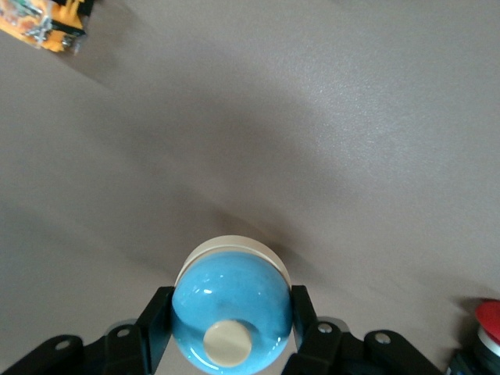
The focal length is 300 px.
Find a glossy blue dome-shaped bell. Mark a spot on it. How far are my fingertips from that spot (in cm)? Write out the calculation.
Where the fingertips would meet: at (231, 298), depth ≈ 16.4 cm
Glossy blue dome-shaped bell: at (232, 290), depth ≈ 12.9 cm
Forward = object depth - fingertip depth = 12.9 - 16.4 = -3.5 cm
Right of the fingertips ≈ 0.3 cm
Down from the fingertips ≈ -1.6 cm
Straight-line distance = √(forward² + right² + down²) = √((-3.5)² + 0.3² + (-1.6)²) = 3.9 cm
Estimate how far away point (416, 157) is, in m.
0.166
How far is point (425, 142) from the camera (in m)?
0.164
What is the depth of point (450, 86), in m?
0.156
